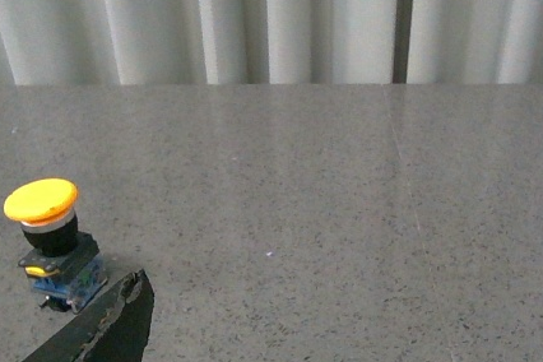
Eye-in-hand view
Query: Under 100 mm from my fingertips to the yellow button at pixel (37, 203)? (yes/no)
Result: no
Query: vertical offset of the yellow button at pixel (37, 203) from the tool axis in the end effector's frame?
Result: down by 88 mm
